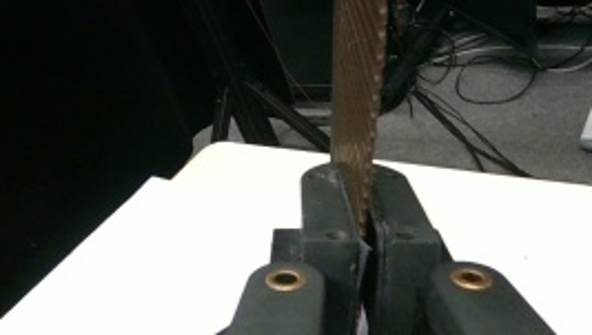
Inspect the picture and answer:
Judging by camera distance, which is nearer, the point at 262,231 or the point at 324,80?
the point at 262,231

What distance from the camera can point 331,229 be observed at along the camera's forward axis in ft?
0.27

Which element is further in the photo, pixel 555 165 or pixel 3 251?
pixel 555 165

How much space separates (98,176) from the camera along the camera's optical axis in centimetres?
124.8

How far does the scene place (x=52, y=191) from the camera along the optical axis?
3.746 ft

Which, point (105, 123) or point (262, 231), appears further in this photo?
point (105, 123)

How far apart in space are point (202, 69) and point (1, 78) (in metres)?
0.57

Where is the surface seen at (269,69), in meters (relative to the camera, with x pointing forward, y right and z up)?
(1.598, -0.087, 0.321)

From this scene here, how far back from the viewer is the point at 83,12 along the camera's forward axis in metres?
1.18

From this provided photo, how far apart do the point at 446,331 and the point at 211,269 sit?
35.7 cm

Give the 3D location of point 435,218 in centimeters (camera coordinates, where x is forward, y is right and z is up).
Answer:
(39.5, 11.5, -4.2)

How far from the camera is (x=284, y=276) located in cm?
7.3

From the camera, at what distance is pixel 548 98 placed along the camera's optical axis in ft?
4.74

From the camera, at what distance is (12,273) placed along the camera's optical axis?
1.07 meters

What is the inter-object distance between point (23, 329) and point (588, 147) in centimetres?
129.1

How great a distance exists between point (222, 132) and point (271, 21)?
0.40 m

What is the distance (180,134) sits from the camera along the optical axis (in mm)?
1485
